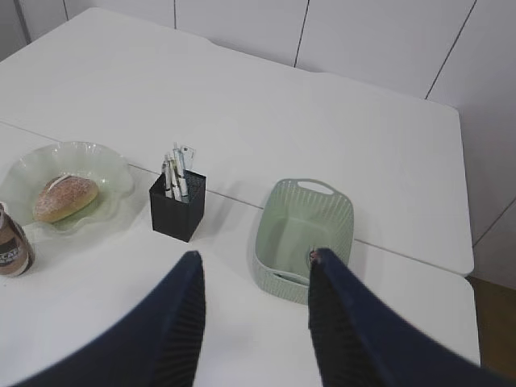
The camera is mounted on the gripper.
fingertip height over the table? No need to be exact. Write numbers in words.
Fifty centimetres
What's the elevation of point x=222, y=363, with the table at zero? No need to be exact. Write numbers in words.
Zero centimetres
